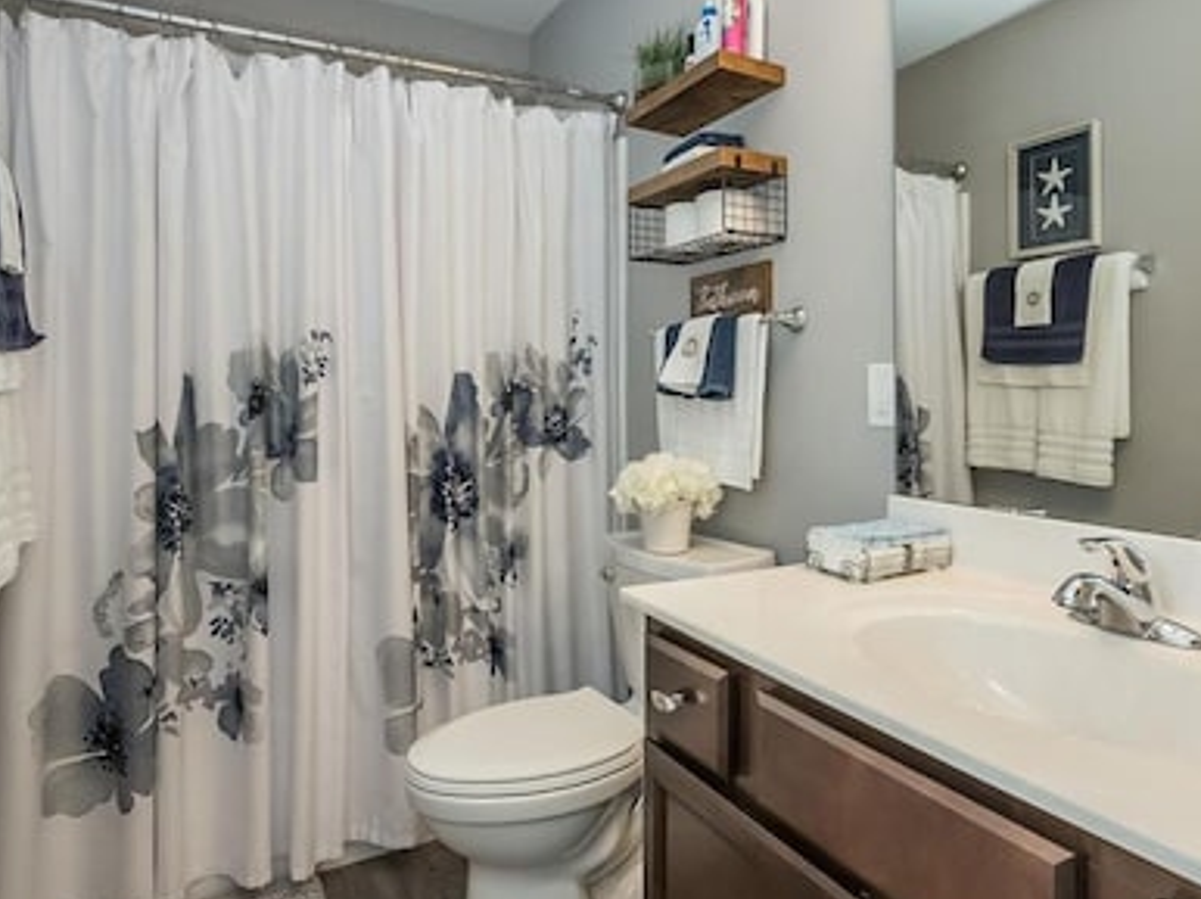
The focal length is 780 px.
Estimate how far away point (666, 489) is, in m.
1.750
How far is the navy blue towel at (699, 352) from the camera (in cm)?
173.9
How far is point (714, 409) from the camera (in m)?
1.729
